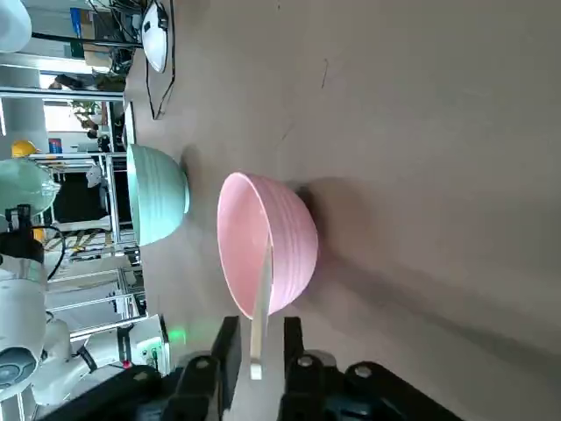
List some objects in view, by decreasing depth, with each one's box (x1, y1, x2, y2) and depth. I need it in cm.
mint green bowl: [127, 144, 189, 246]; 59.0 cm
pink bowl: [217, 173, 318, 319]; 31.8 cm
white spatula: [250, 238, 273, 380]; 15.8 cm

